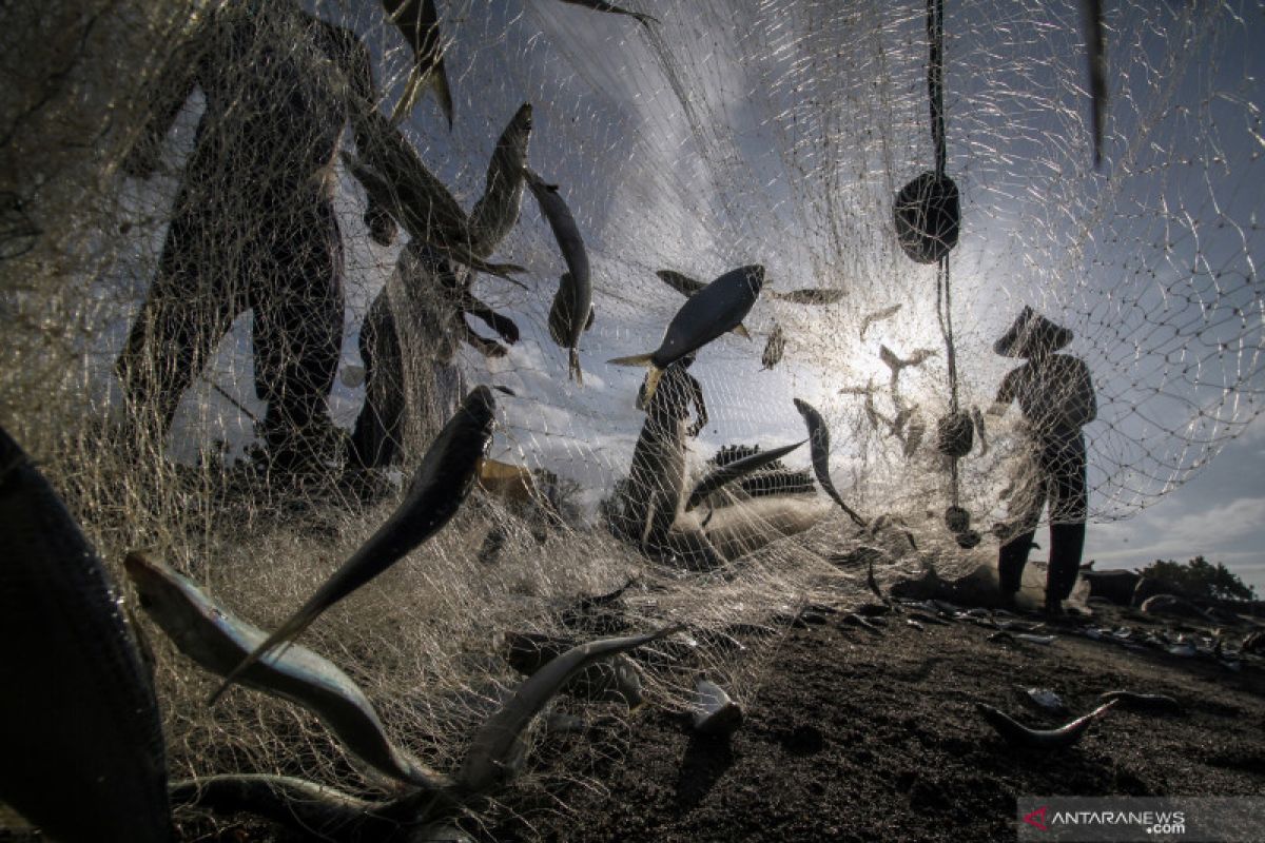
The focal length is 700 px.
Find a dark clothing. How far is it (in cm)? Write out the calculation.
Pixel: (1050, 470)
Endpoints: (1048, 600), (1055, 354)
Size in pixels = √((1055 − 1048)² + (600 − 354)²) = 246 px
True size ≈ 135.0 cm
Depth = focal length × true size ÷ size in pixels = 700 × 135.0 ÷ 246 = 384.1 cm
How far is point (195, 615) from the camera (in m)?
1.134
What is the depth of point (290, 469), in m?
2.256
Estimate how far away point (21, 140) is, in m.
1.084
